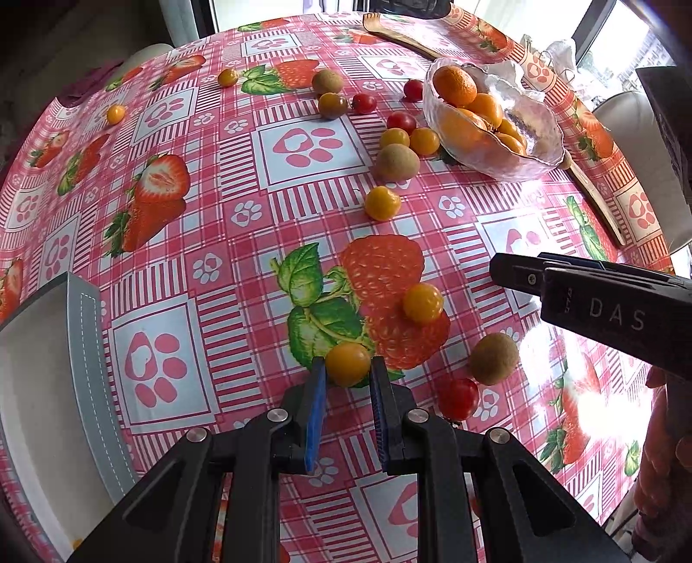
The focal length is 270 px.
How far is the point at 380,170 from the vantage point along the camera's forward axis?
154mm

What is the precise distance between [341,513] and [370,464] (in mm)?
35

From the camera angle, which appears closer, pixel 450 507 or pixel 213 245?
pixel 450 507

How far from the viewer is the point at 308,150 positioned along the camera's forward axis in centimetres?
16.7

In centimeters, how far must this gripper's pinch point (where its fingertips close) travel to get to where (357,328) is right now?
2.0

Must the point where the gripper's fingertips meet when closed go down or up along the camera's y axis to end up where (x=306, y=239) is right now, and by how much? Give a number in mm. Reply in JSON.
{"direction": "up", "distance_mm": 67}

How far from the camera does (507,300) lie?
148 mm

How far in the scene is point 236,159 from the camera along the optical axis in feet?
0.530

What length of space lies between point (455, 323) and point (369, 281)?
5.4cm

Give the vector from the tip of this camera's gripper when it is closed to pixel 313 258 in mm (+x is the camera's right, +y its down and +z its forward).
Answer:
(-19, -55, 14)

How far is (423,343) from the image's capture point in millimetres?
138

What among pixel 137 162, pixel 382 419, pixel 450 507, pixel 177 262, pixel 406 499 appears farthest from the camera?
pixel 137 162

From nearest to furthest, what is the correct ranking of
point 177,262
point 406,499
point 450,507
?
point 450,507 < point 406,499 < point 177,262

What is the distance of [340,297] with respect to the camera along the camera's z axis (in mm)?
140

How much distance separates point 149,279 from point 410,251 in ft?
0.532

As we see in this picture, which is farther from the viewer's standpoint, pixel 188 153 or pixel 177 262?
pixel 188 153

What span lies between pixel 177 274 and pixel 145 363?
0.058 m

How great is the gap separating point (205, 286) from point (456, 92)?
0.719 feet

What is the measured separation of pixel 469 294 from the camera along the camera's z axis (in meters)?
0.147

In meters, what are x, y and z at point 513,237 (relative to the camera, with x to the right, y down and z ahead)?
(0.118, -0.041, 0.162)

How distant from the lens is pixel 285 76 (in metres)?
0.196

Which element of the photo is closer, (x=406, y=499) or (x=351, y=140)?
(x=406, y=499)

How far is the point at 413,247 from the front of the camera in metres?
0.152

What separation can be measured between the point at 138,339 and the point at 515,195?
28.8 centimetres

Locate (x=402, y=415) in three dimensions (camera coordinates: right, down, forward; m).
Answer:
(0.017, 0.038, 0.078)

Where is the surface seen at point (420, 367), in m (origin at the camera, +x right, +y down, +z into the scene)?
(0.038, 0.038, 0.134)

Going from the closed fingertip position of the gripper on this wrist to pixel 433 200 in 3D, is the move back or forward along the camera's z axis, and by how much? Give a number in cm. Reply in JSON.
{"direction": "forward", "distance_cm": 3.2}
